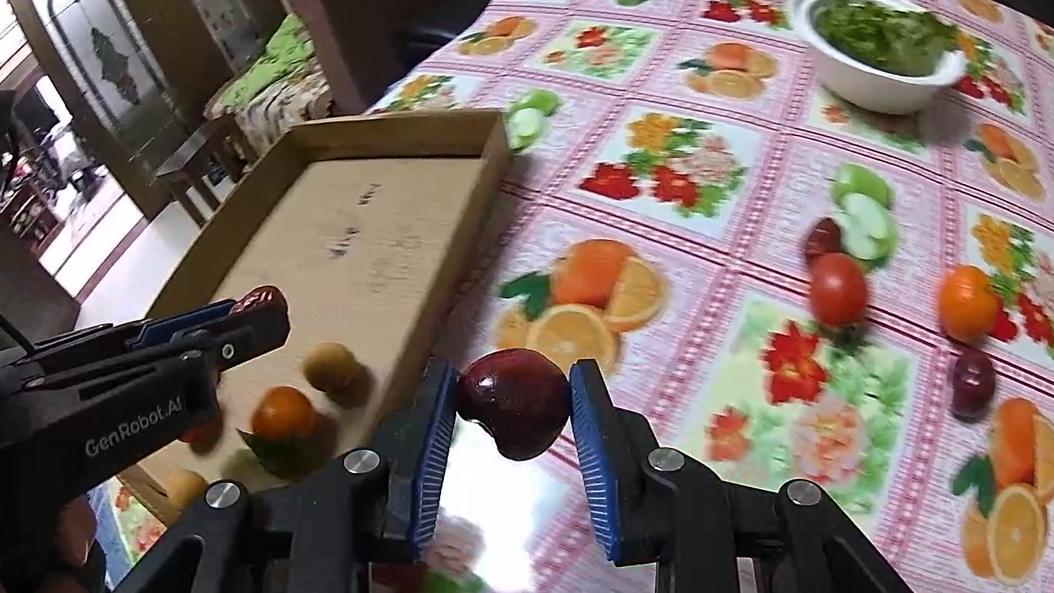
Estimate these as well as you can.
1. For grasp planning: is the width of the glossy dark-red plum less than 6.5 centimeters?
yes
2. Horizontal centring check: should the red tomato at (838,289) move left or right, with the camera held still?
left
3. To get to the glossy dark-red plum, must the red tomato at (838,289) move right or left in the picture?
left
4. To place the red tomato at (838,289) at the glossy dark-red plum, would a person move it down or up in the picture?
down
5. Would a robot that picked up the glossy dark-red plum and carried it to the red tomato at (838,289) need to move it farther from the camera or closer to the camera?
farther
